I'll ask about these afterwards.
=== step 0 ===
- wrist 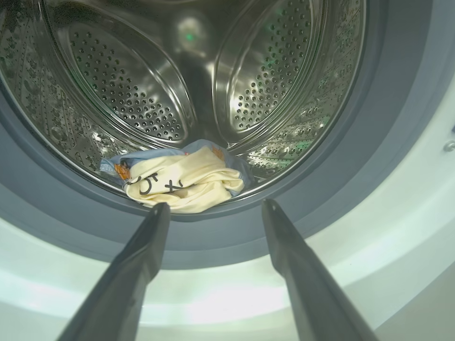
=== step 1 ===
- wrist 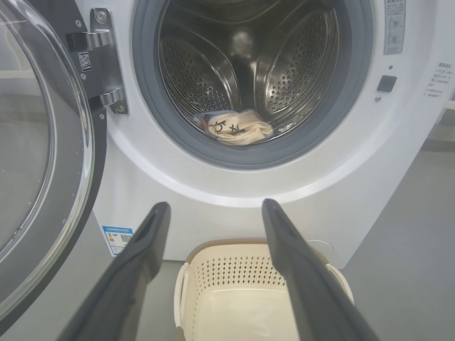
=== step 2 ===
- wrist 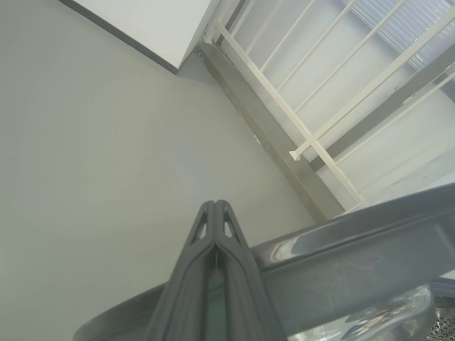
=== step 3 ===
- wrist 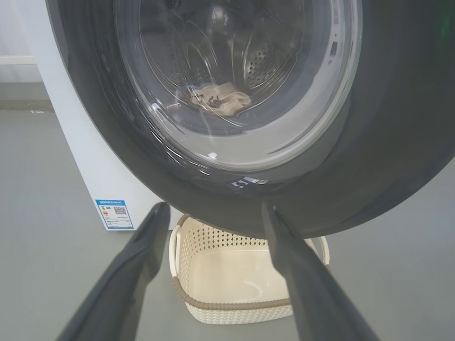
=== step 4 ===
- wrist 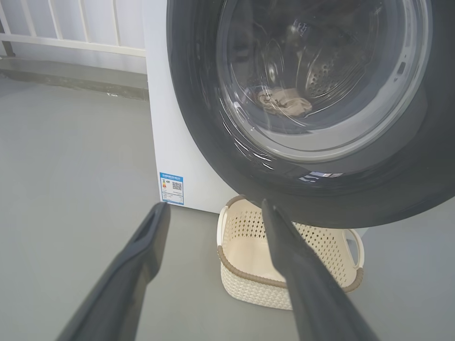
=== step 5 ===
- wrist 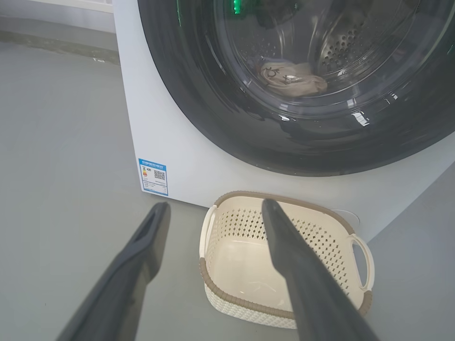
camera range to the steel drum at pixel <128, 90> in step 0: 41.9 cm
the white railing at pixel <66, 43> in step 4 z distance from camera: 120.6 cm
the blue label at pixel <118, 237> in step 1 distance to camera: 51.2 cm
